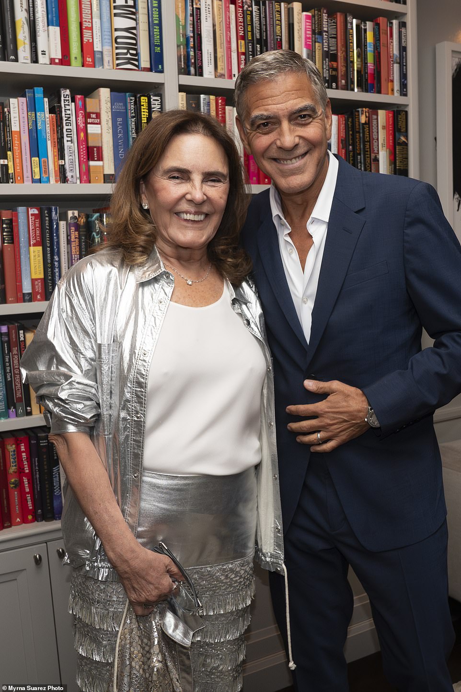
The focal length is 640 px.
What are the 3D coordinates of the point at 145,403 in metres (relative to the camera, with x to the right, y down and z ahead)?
(-0.18, 0.12, 1.34)

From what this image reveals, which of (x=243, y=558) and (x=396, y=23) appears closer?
(x=243, y=558)

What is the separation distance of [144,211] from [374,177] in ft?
1.81

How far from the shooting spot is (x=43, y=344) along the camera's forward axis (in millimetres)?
1355

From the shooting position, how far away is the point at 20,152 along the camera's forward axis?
73.1 inches

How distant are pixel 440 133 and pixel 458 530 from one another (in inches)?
64.5

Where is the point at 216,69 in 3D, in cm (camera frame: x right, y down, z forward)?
(-5, -90, 211)

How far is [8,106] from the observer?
1.83m

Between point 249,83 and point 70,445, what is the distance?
0.94 m

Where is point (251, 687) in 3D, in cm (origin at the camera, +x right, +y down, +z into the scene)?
(7, 123, 232)

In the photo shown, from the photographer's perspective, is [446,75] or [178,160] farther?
[446,75]

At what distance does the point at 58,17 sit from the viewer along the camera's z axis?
1.85 meters

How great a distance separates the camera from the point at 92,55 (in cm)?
191

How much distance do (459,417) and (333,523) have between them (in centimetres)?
178

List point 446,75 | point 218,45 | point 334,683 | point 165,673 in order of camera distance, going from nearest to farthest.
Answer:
point 165,673
point 334,683
point 218,45
point 446,75

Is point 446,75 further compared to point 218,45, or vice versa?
point 446,75

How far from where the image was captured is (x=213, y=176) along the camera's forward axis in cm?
146

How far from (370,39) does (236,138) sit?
71 centimetres

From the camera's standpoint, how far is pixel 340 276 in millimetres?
1456

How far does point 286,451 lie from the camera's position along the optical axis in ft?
5.18

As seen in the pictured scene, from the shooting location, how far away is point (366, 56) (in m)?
2.40

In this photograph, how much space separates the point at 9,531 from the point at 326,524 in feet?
3.20

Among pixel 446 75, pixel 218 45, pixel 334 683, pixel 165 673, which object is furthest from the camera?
pixel 446 75
